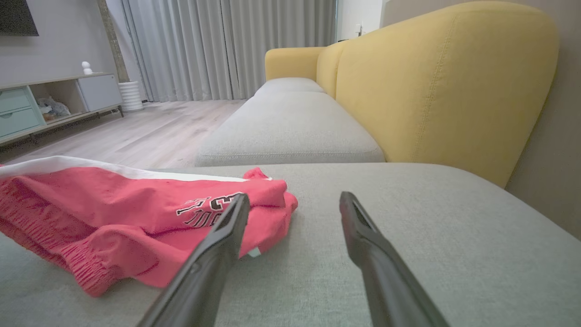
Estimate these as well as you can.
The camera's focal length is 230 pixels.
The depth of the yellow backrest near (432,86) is 52.0 cm.
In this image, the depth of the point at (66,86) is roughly 211.8 cm.
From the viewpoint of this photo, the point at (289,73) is 272.2 cm away.
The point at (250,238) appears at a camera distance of 19.7 cm.
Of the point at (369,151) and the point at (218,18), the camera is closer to the point at (369,151).
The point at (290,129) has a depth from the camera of 72.0 cm.
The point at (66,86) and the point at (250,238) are 296.2 cm apart.
